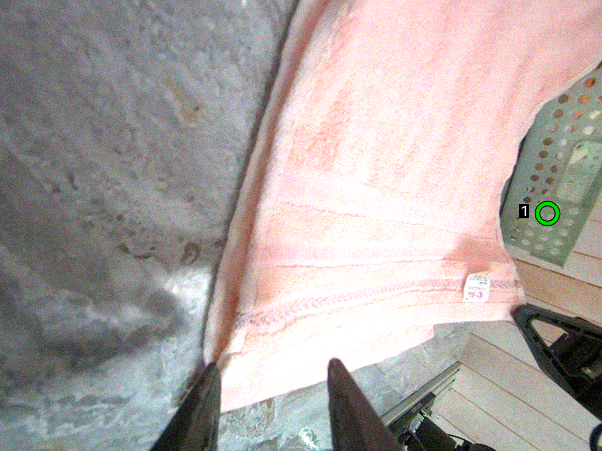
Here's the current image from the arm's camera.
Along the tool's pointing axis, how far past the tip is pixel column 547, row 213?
244 millimetres
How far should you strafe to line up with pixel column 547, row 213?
right by 362 millimetres
